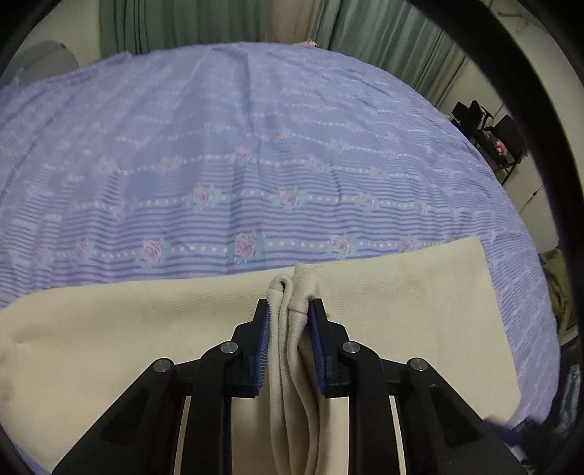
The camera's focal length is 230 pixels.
Which is closer to the camera if you compare the lilac flowered bedsheet near x=256, y=164 and the pants near x=292, y=292?
The pants
Which is at less depth: the surface at x=198, y=118 or the surface at x=399, y=113?
The surface at x=198, y=118
Report the point-to-point distance between the lilac flowered bedsheet near x=256, y=164 and the pants near x=292, y=292. Round it.
About 15 centimetres
Is the gap between the camera and the surface at x=460, y=377 smaller than 30 centimetres? True or false?
True
The surface at x=235, y=258 — depth? Round it.
About 18 centimetres
